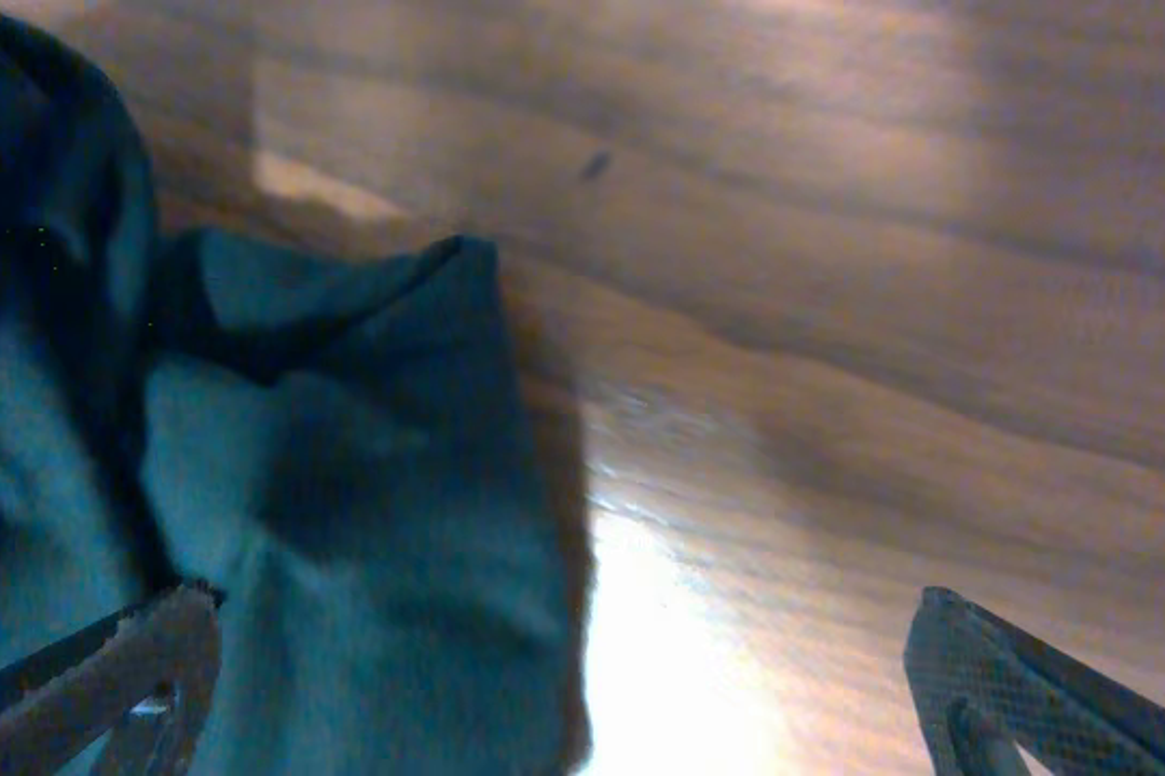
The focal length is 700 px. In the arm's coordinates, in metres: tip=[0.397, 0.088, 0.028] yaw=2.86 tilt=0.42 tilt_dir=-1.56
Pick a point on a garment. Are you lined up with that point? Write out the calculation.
Garment: pixel (206, 406)
Going straight down, the gripper lands at: (589, 560)
Offset right in the picture ≈ -0.072 m
Offset up in the picture ≈ 0.030 m
Picture right, in the arm's axes = (cos(yaw), sin(yaw)) = (cos(2.86), sin(2.86)) = (-0.961, 0.278)
Picture up, in the arm's axes = (-sin(yaw), cos(yaw)) = (-0.278, -0.961)
Move = offset right × picture right + offset up × picture up = -0.072 × (-0.961, 0.278) + 0.030 × (-0.278, -0.961) = (0.061, -0.049) m
Target = tip + move = (0.397, 0.088) + (0.061, -0.049) = (0.458, 0.039) m
Distance to move = √(0.061² + (-0.049)²) = 0.078 m
Lined up (within 0.02 m)? 0.078 ≥ 0.02, so no
